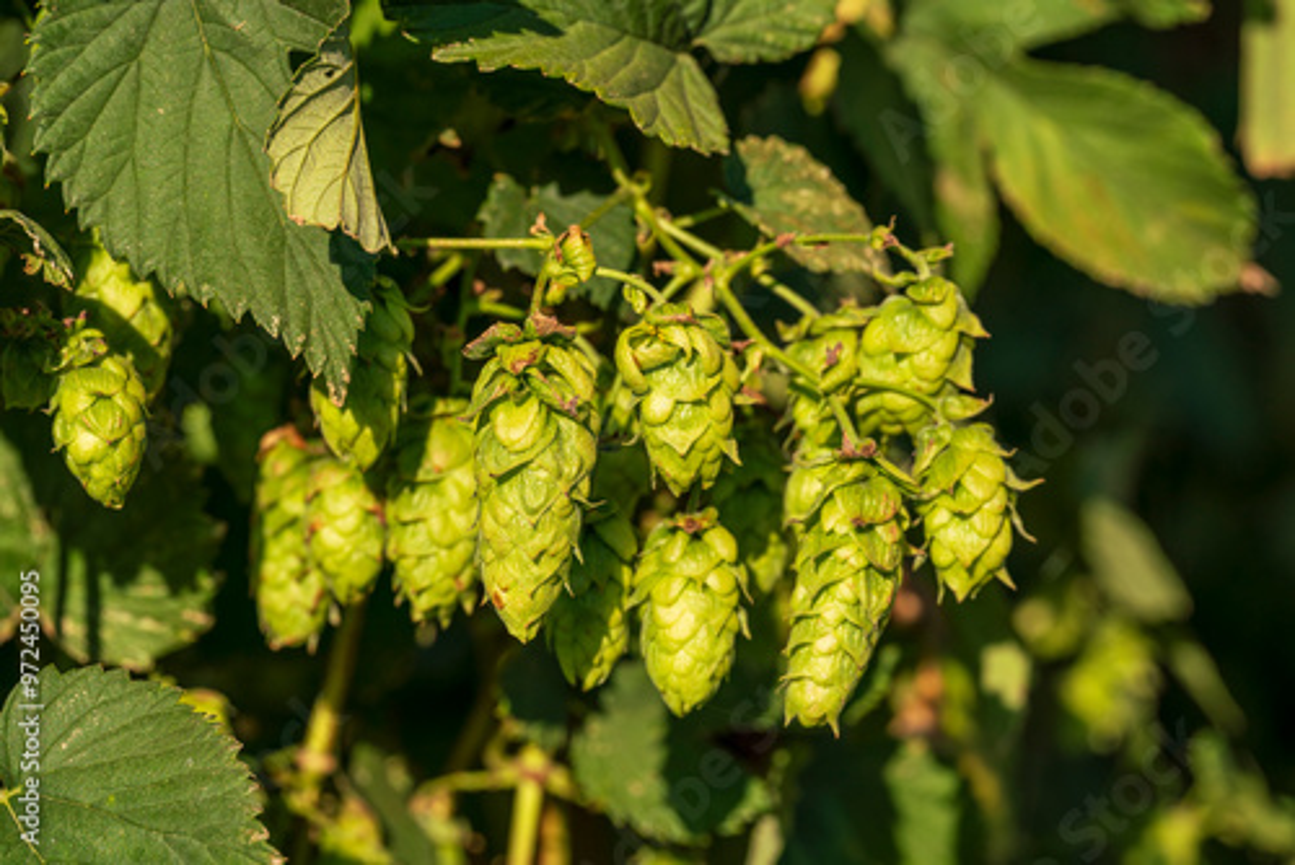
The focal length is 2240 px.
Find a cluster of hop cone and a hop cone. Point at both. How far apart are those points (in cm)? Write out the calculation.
Cluster of hop cone: at (584, 493), depth ≈ 31.0 cm
Hop cone: at (532, 464), depth ≈ 30.4 cm
Difference in the image plane ≈ 0.8 cm
Depth difference = 31.0 - 30.4 = 0.6 cm
Total distance = √(difference in the image plane² + depth difference²) = √(0.8² + 0.6²) = 1.0 cm
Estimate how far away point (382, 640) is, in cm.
45.0
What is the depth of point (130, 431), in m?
0.319
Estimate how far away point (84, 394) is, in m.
0.316
